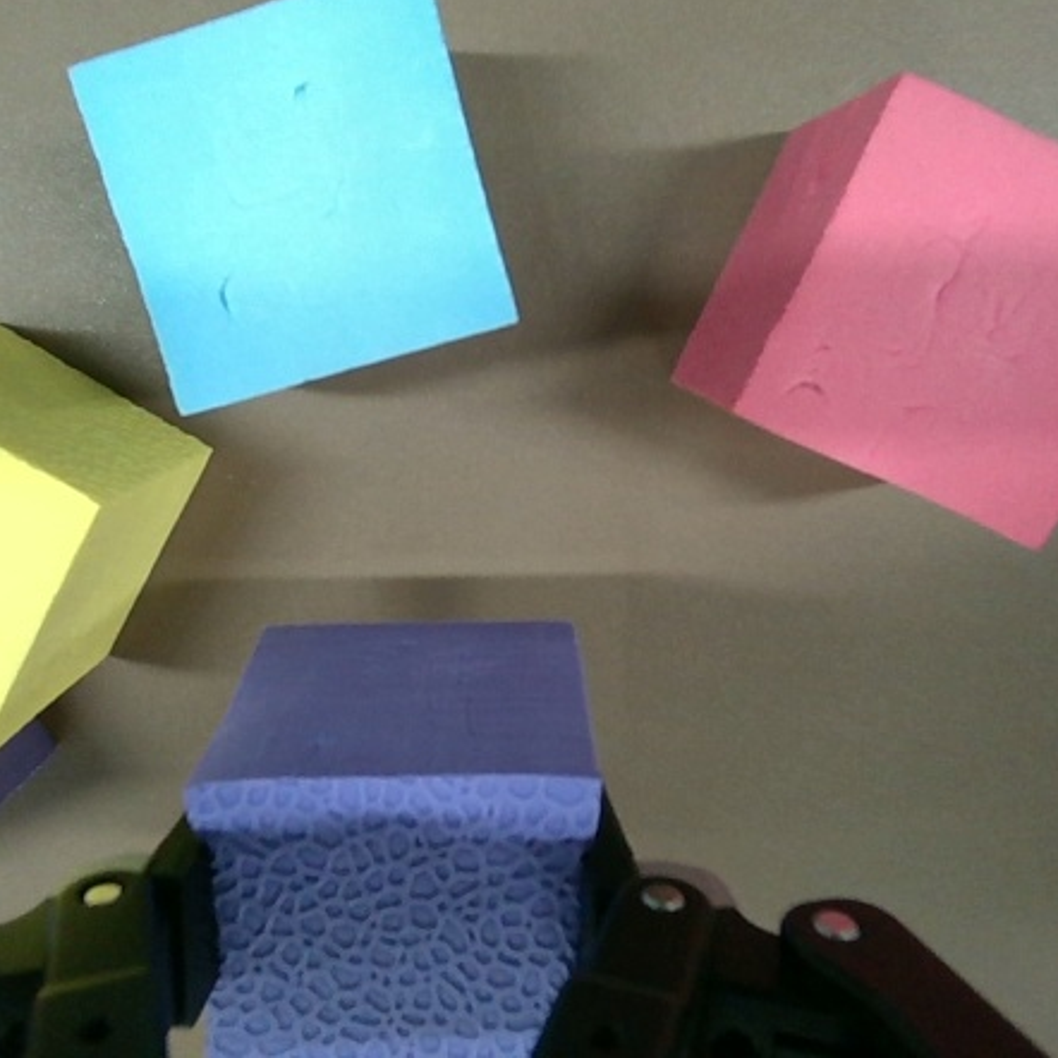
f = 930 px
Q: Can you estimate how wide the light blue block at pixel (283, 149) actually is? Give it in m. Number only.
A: 0.059
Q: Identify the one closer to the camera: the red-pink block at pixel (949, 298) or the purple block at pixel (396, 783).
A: purple block
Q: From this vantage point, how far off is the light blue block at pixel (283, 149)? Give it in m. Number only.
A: 0.151
